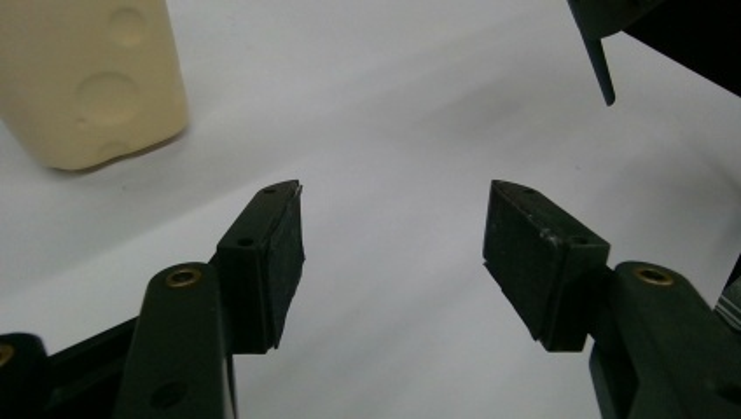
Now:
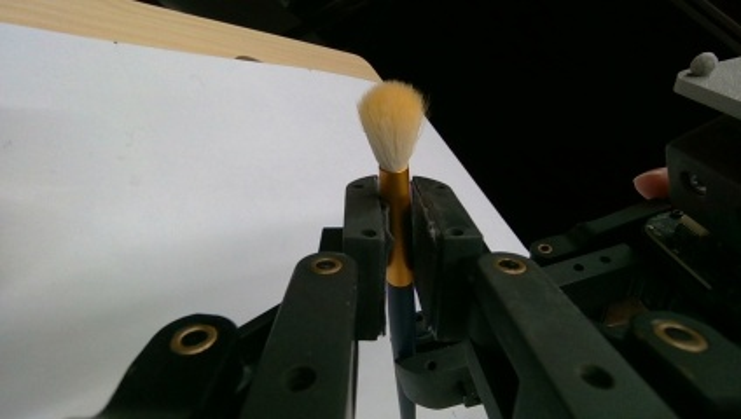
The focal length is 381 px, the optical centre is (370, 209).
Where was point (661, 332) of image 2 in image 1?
on the gripper
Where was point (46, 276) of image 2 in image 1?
[220, 111]
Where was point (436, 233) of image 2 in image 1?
on the gripper
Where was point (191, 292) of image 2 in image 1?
[320, 107]
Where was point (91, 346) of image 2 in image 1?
[267, 145]
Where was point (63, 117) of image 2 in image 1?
[183, 16]
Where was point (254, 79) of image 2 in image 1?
out of view
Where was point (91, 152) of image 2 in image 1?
[211, 34]
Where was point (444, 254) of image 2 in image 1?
on the gripper
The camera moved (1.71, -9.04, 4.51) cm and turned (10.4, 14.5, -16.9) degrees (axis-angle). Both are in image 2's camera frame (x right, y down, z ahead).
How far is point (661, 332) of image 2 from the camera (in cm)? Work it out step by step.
In image 1: it moves with the camera, so can't triangulate
Estimated depth ≈ 5.7 cm
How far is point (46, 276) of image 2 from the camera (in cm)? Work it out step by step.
In image 1: (220, 111)
Lens distortion: small
With the camera's turn undone = (220, 111) rotated by (-10.4, -14.5, 16.9) degrees = (135, 116)
Shift in y = 116 - 276 = -160 px
Pixels from centre = 116 - 209 = -93 px
Depth = (focal length · move down - pixels from centre · move ahead) / shift = (381 · (-9.04) - (-93) · 4.51) / (-160) = (-3444.24 - (-419.43)) / (-160) = -3024.81 / (-160) = 18.9 cm
